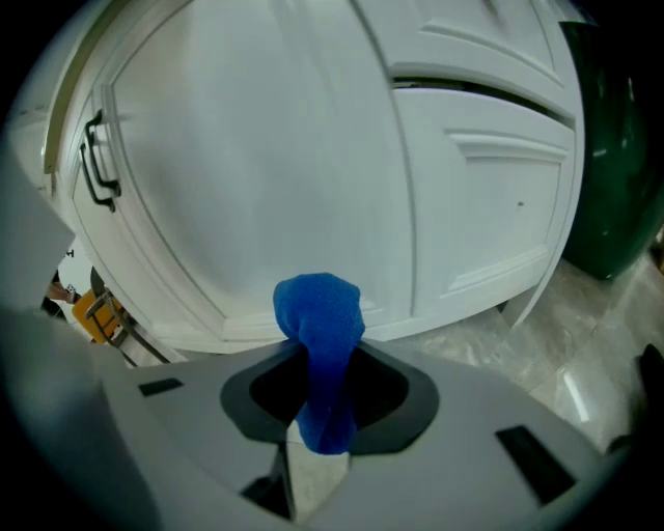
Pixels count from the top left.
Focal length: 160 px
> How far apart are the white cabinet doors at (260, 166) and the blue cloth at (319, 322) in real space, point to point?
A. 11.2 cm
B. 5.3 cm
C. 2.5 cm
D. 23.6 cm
A. 11.2 cm
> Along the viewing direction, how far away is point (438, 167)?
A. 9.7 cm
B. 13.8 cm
A. 9.7 cm
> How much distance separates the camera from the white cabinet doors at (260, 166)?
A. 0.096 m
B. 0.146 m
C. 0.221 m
A. 0.096 m
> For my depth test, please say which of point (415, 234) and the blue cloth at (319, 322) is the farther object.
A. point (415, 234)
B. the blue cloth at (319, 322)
A. point (415, 234)
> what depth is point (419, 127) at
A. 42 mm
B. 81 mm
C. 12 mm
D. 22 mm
B. 81 mm
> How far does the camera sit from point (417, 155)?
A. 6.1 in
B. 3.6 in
B. 3.6 in
